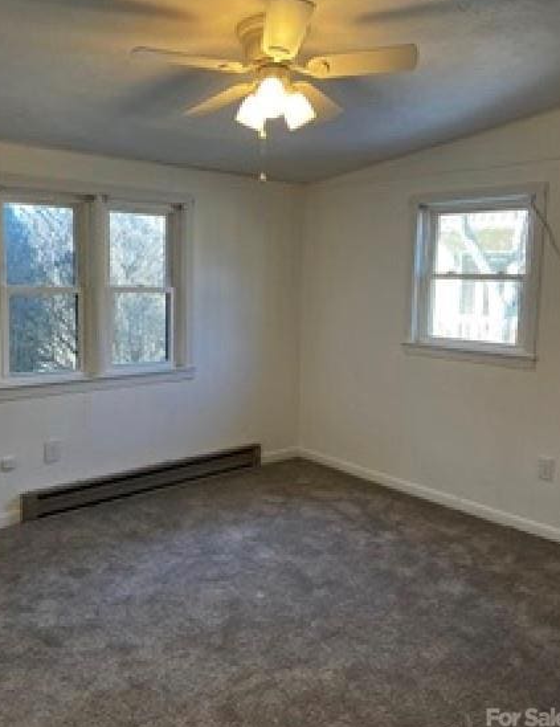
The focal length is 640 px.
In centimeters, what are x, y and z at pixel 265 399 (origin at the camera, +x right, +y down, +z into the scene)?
(-11, 28, 506)

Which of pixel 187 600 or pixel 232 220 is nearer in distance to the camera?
pixel 187 600

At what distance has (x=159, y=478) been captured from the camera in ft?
14.4

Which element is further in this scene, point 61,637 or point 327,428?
point 327,428

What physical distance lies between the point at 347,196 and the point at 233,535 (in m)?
2.55

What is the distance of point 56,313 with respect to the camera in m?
3.92

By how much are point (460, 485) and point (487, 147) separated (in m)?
2.10

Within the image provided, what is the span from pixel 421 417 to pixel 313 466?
1.06 m

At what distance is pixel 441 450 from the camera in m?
4.26

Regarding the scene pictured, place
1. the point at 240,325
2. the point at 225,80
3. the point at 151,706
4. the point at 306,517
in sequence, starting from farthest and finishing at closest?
the point at 240,325 > the point at 306,517 > the point at 225,80 > the point at 151,706

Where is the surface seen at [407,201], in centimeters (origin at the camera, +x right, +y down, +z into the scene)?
(86, -109, 433)

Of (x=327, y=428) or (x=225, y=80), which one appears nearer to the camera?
(x=225, y=80)

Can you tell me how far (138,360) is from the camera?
4.36 metres

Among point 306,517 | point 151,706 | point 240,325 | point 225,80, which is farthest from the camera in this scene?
point 240,325

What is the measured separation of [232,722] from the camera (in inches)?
86.3

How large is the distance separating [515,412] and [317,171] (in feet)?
7.04

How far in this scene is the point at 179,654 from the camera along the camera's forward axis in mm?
2551

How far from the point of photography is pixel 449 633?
9.03 feet

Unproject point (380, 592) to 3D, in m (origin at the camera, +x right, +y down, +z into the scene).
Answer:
(0.47, 1.08, 3.08)

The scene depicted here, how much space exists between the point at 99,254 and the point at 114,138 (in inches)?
28.9

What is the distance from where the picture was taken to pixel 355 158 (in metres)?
4.28

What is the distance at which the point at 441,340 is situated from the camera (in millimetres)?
4301

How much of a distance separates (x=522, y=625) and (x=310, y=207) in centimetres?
332
